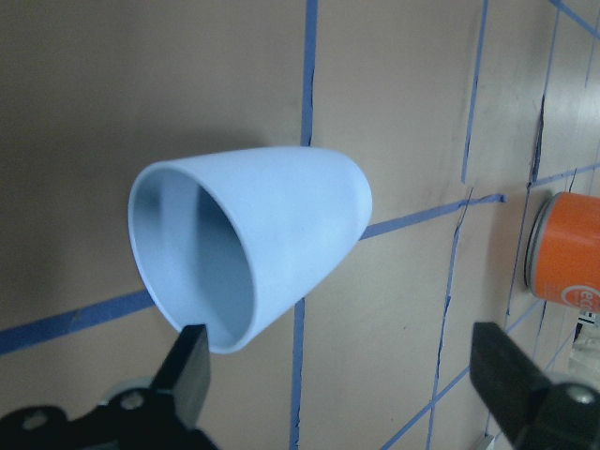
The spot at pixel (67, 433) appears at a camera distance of 9.5 centimetres.
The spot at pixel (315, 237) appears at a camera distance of 18.2 centimetres.
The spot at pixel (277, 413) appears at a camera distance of 30.4 centimetres.
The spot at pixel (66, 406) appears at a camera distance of 19.1 centimetres.
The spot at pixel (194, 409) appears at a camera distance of 12.7 centimetres.
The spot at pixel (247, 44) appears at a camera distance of 22.4 centimetres.
